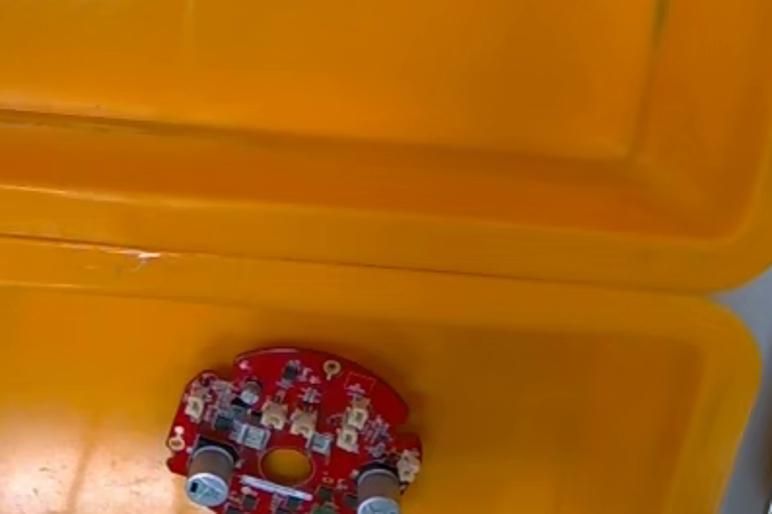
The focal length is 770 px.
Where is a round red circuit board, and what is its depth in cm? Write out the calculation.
Pixel: (325, 419)
Endpoints: (178, 413), (417, 473)
Apparent span = √((417 - 178)² + (473 - 413)²) = 246 px
Actual span ≈ 9.1 cm
Depth = focal length × actual span / apparent span = 770 × 9.1 / 246 = 28.5 cm
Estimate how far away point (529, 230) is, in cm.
20.1
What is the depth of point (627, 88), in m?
0.254
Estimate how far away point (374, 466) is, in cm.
28.3
